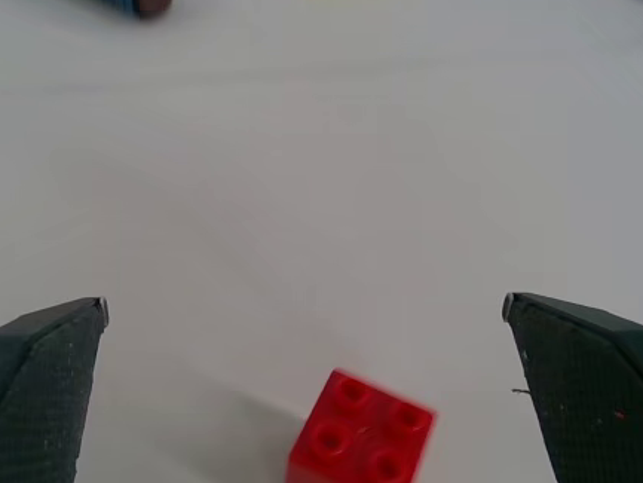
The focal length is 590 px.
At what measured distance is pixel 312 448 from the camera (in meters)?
0.146

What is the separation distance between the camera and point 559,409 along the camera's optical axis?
89 millimetres

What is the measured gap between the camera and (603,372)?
78 millimetres

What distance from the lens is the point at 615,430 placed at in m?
0.075

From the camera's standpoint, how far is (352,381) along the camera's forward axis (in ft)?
0.523

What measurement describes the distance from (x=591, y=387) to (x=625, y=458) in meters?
0.010

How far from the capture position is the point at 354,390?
0.524 ft

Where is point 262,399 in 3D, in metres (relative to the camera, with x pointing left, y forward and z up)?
(0.020, 0.188, -0.051)

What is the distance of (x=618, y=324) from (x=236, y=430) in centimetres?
12.7

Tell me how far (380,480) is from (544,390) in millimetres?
64

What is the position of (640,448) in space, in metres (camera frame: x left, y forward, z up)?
(-0.038, 0.071, -0.025)

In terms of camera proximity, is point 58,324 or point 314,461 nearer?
point 58,324

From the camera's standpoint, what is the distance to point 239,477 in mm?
171

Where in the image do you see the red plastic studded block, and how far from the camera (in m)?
(360, 459), 0.148 m

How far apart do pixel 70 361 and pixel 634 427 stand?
0.076 metres

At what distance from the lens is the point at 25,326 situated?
0.078 m
